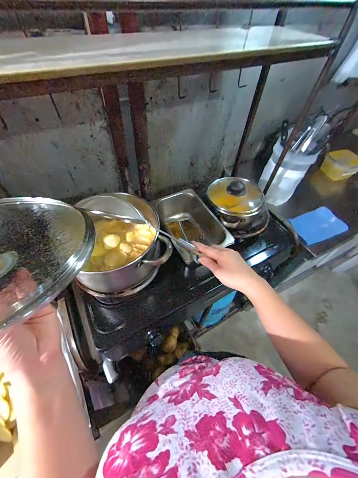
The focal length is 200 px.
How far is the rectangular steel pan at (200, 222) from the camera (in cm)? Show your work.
Opposite edges: (162, 197), (198, 263)
True size: about 25.2 cm
Size in the image = sqrt((198 - 162)^2 + (263 - 197)^2) = 75 px
Distance = focal length * true size / size in the image = 200 * 25.2 / 75 = 67.2 cm
